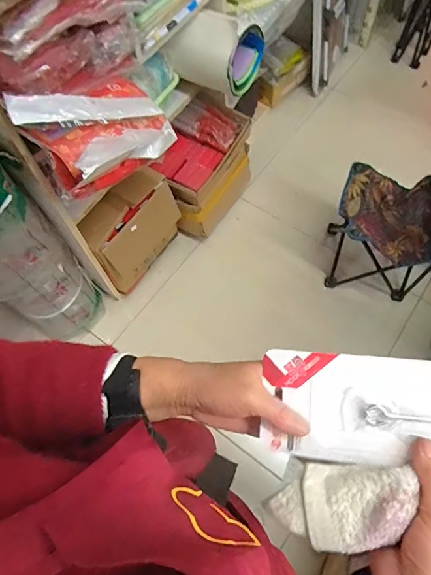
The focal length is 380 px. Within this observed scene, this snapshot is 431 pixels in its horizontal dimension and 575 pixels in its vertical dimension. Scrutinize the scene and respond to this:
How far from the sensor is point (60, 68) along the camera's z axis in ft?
2.450

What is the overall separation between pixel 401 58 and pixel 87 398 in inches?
94.39

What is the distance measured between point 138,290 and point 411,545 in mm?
1269

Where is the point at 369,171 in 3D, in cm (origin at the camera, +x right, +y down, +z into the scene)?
(50.8, -38.1, 126.5)

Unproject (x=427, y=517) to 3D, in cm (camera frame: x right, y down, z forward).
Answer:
(15.4, 16.8, 28.0)

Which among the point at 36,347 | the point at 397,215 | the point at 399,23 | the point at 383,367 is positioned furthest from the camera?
the point at 399,23

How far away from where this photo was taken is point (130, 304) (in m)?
1.455

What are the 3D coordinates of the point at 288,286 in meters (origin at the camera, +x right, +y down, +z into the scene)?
(0.284, -0.004, 1.485)

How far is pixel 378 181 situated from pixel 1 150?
109.5 centimetres

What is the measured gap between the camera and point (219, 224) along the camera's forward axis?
1566mm

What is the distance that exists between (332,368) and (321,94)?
1.948 meters

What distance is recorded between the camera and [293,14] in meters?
1.399

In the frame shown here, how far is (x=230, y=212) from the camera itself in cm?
158.7

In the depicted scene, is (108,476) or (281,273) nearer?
(108,476)

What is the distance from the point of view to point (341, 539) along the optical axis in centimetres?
28.5

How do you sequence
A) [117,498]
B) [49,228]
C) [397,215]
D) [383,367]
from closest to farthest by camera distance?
[117,498]
[383,367]
[49,228]
[397,215]

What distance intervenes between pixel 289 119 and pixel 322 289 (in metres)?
0.862

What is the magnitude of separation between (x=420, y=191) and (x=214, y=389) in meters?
1.221

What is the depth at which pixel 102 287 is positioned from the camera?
1.378 meters

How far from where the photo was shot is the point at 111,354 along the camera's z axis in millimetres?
349

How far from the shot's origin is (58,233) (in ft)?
3.516

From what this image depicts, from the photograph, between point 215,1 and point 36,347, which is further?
point 215,1

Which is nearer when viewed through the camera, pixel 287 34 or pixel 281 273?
pixel 281 273
